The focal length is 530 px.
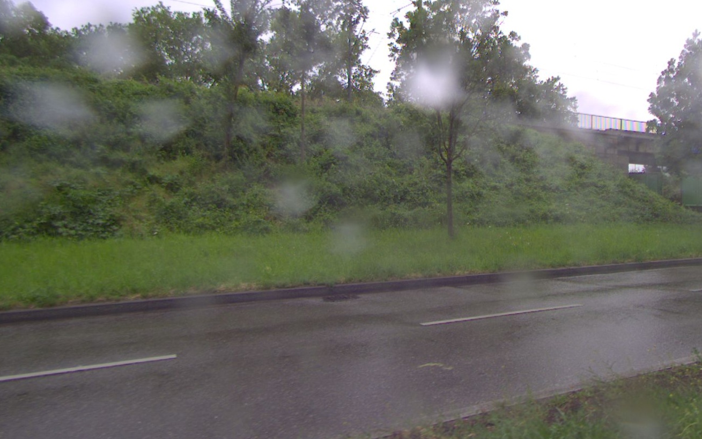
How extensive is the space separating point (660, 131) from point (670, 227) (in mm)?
5787

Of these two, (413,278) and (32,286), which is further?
(413,278)

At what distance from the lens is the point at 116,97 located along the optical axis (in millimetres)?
20151

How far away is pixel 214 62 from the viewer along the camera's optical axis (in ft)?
62.1

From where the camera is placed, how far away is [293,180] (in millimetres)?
18741

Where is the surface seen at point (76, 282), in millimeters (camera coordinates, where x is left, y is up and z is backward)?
(4251, -924, -8893)

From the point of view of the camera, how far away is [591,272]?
13.1m

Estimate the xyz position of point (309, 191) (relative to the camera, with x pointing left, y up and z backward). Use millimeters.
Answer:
(1327, 919, -17863)

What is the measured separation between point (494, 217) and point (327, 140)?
7.97 m

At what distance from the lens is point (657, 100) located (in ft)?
75.7

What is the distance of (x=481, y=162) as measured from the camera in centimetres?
2480

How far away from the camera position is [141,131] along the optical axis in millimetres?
19074

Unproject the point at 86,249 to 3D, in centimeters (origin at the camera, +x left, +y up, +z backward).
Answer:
(540, -58, -1166)

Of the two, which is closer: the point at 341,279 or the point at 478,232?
the point at 341,279

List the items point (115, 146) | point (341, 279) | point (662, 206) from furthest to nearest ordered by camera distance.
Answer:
point (662, 206), point (115, 146), point (341, 279)

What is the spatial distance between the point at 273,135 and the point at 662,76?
1767cm

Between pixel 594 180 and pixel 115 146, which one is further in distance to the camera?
pixel 594 180

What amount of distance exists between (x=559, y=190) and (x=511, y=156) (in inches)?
128

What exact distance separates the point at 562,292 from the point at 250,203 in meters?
9.91

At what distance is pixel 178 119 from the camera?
20.9 meters

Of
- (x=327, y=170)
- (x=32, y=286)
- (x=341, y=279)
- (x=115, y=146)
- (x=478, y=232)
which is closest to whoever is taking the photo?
(x=32, y=286)

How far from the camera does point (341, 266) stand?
10693 mm

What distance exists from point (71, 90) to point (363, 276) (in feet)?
49.4
